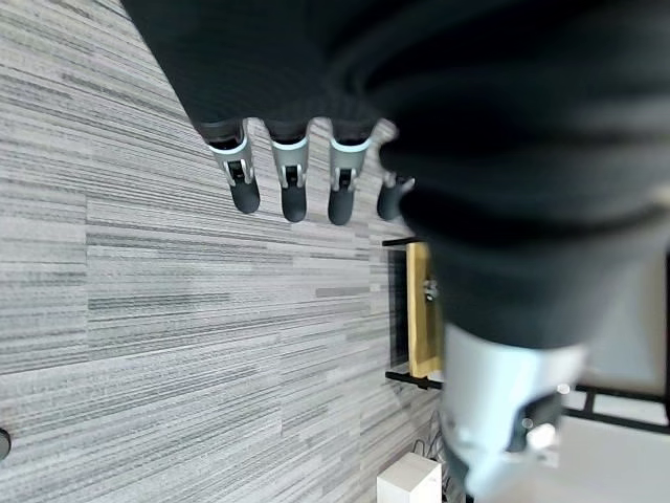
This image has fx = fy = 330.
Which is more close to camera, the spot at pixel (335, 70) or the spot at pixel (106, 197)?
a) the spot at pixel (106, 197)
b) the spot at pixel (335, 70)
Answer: b
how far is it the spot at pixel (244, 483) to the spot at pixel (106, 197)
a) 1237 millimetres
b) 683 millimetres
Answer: b
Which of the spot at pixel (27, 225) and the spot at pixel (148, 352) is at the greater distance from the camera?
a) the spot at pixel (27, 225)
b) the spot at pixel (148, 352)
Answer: b
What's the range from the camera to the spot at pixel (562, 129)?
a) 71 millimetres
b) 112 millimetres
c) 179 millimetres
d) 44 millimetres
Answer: d
